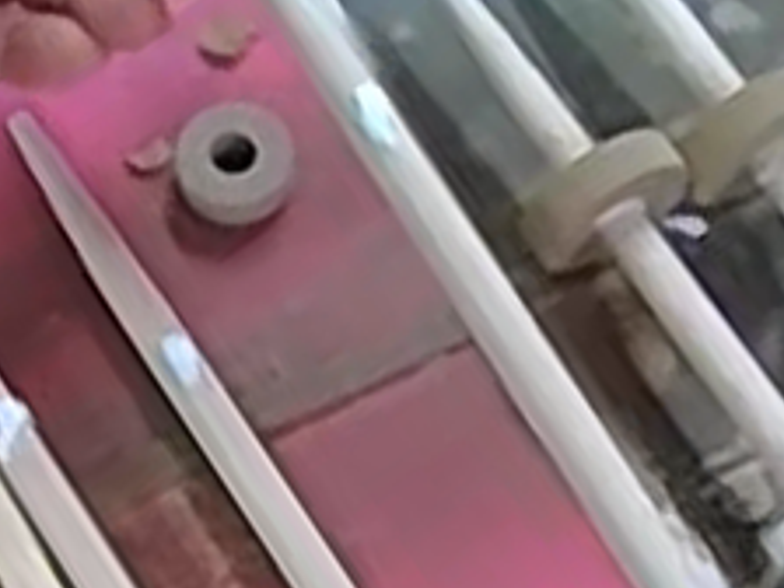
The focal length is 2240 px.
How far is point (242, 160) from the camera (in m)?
0.48
